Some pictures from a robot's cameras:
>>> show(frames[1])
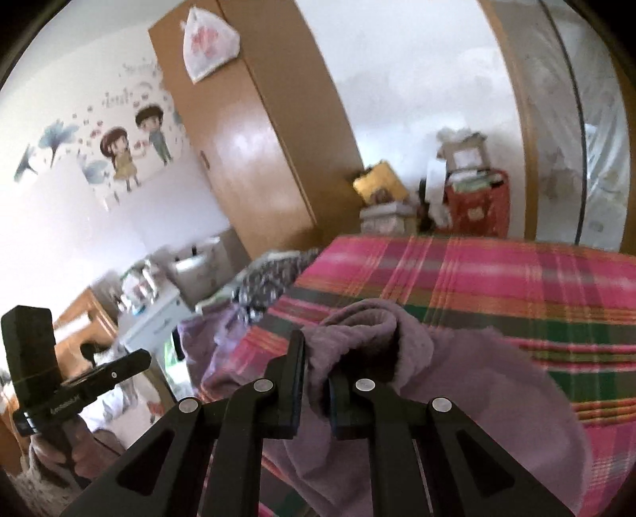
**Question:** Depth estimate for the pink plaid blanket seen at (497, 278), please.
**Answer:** 28.8 centimeters

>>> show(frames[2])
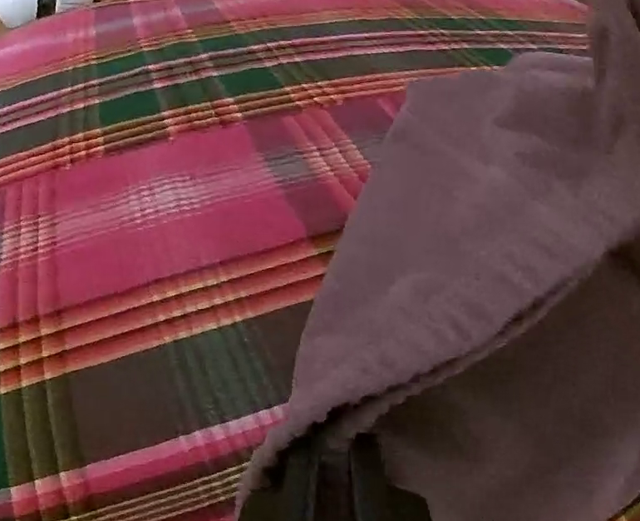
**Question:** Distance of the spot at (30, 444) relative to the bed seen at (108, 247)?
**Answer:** 9.1 centimeters

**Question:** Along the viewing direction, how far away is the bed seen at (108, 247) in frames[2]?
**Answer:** 20.5 centimeters

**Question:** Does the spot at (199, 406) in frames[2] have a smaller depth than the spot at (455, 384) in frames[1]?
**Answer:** yes

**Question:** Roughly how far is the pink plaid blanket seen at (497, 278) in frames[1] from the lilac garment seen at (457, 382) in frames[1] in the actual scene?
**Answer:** 18.3 centimeters

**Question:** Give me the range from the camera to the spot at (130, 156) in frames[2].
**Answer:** 25.1 centimeters

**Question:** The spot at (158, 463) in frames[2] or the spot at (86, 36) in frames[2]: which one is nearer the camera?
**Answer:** the spot at (158, 463) in frames[2]

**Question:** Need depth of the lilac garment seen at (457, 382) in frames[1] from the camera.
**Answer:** 19.8 centimeters

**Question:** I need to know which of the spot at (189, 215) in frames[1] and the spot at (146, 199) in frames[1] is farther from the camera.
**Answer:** the spot at (189, 215) in frames[1]

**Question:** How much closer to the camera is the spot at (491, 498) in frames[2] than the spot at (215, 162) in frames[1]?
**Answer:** 87.8 centimeters

